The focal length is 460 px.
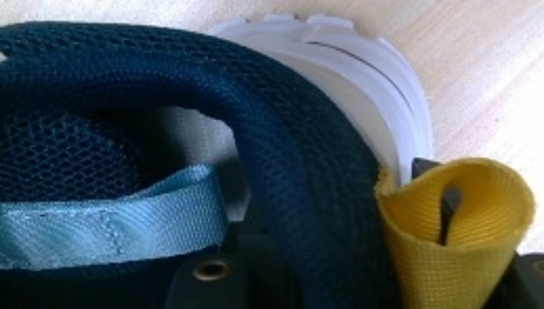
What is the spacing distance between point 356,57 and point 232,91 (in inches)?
2.49

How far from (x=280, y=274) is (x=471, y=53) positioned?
116 mm

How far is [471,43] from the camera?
0.499 feet

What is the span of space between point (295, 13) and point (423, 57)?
1.81 inches

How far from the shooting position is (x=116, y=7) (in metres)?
0.147

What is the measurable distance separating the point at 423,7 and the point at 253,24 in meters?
0.057

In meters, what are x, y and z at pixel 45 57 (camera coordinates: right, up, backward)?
(-0.037, 0.016, -0.078)

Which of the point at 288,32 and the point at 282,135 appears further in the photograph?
the point at 288,32

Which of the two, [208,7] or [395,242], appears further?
[208,7]

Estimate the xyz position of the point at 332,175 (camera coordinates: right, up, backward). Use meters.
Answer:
(0.010, -0.003, -0.072)

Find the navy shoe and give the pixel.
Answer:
(78,232)

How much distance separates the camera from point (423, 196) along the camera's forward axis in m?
0.073

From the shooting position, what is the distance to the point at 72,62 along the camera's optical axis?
3.09 inches

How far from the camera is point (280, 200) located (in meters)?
0.073

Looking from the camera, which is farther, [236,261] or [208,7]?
[208,7]

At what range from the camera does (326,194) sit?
0.233ft

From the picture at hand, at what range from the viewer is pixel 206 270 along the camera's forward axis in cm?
7.7

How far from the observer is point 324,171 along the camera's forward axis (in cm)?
7.2
